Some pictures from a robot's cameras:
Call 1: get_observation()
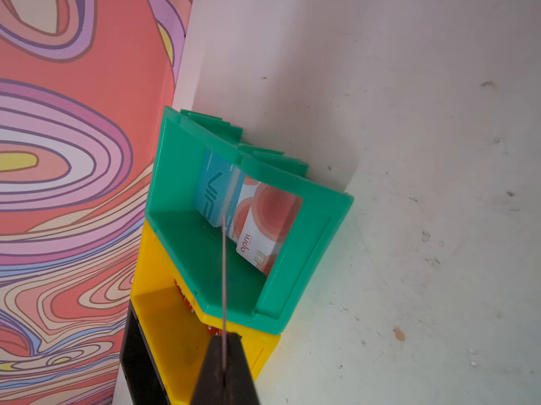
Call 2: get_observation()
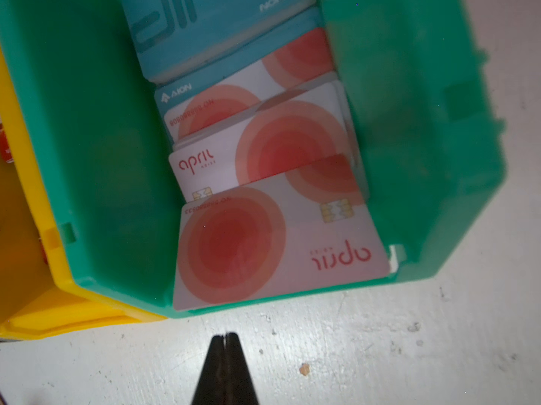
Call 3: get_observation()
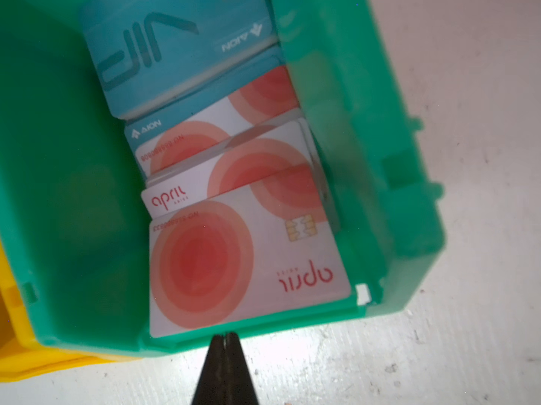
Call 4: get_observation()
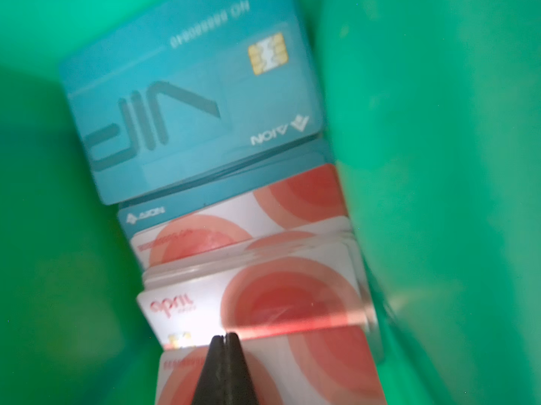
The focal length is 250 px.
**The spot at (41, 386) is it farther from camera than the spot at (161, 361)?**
No

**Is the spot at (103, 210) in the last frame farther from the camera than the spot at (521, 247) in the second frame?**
No

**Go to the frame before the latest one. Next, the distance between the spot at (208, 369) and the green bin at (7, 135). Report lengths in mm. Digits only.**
99

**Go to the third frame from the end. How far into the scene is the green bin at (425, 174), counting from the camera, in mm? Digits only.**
70

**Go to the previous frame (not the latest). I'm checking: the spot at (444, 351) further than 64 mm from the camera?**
Yes

